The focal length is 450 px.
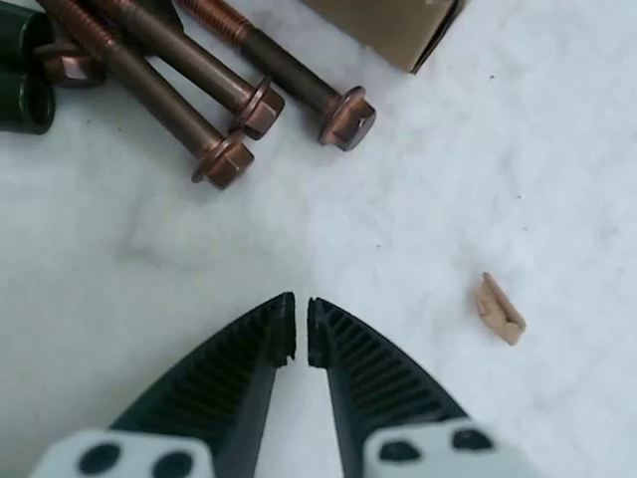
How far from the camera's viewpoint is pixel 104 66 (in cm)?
13.0

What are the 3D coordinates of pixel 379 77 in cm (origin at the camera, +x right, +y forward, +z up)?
(1.6, 14.1, 5.1)

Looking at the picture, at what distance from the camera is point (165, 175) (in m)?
0.137

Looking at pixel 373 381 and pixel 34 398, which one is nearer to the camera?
pixel 373 381

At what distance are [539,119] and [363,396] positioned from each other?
10.6 centimetres

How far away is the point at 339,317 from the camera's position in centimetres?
12.0

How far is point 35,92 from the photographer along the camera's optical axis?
12.9 centimetres

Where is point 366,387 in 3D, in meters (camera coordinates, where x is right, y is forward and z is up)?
(0.008, 0.094, -0.031)

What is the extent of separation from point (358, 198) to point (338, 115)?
0.026m

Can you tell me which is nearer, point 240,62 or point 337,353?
point 337,353

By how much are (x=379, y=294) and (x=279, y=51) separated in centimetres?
7.9

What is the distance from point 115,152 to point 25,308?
5.3cm

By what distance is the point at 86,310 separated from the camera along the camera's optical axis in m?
0.133

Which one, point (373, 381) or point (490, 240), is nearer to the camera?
point (373, 381)

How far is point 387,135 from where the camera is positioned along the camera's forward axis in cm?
14.0

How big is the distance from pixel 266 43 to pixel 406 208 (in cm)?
6.5

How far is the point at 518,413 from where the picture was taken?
13.5 cm

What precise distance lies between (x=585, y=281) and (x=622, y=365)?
2.8cm

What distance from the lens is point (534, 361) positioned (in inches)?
5.41

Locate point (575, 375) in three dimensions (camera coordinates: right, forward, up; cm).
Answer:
(7.5, 13.8, -4.2)

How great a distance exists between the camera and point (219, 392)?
0.298 ft
